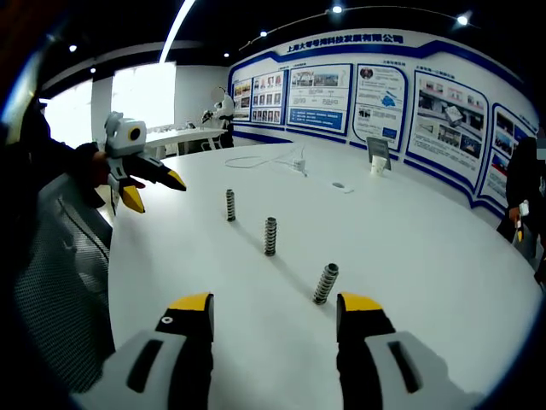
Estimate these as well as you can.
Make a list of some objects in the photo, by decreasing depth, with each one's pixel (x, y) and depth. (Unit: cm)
white paper cup: [379, 163]; 68.0 cm
white power adapter: [299, 164]; 60.0 cm
metal spring: [229, 194]; 29.8 cm
metal spring: [270, 223]; 22.7 cm
metal spring: [329, 275]; 16.1 cm

